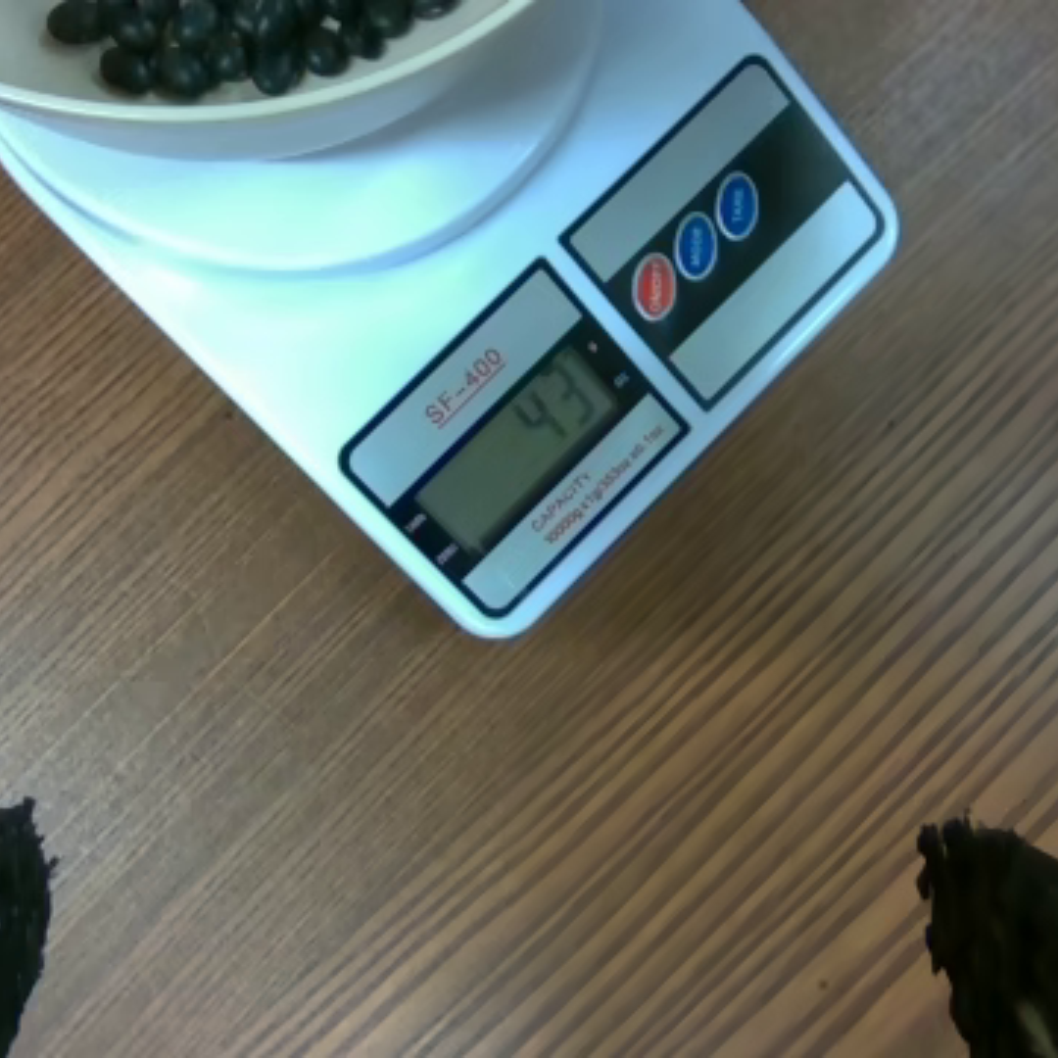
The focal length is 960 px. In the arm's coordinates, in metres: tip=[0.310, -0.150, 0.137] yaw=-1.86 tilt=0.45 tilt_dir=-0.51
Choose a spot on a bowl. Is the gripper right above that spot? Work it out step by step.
Bowl: at (310, 121)
Spot straight below the gripper: (445, 650)
Offset right in the picture ~ -0.025 m
Offset up in the picture ~ 0.095 m
Picture right, in the arm's axes = (cos(yaw), sin(yaw)) = (cos(-1.86), sin(-1.86)) = (-0.285, -0.958)
Picture up, in the arm's axes = (-sin(yaw), cos(yaw)) = (0.958, -0.285)
Move = offset right * picture right + offset up * picture up = -0.025 * (-0.285, -0.958) + 0.095 * (0.958, -0.285) = (0.098, -0.003) m
Goal = tip + move = (0.310, -0.150) + (0.098, -0.003) = (0.408, -0.153) m
Length of the move = sqrt(0.098**2 + (-0.003)**2) = 0.098 m
Lined up (within 0.02 m)? 0.098 >= 0.02, so no
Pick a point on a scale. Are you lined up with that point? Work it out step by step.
Scale: at (492, 298)
Spot straight below the gripper: (445, 650)
Offset right in the picture ~ 0.009 m
Offset up in the picture ~ 0.084 m
Picture right, in the arm's axes = (cos(yaw), sin(yaw)) = (cos(-1.86), sin(-1.86)) = (-0.285, -0.958)
Picture up, in the arm's axes = (-sin(yaw), cos(yaw)) = (0.958, -0.285)
Move = offset right * picture right + offset up * picture up = 0.009 * (-0.285, -0.958) + 0.084 * (0.958, -0.285) = (0.078, -0.033) m
Goal = tip + move = (0.310, -0.150) + (0.078, -0.033) = (0.388, -0.183) m
Length of the move = sqrt(0.078**2 + (-0.033)**2) = 0.085 m
Lined up (within 0.02 m)? 0.085 >= 0.02, so no
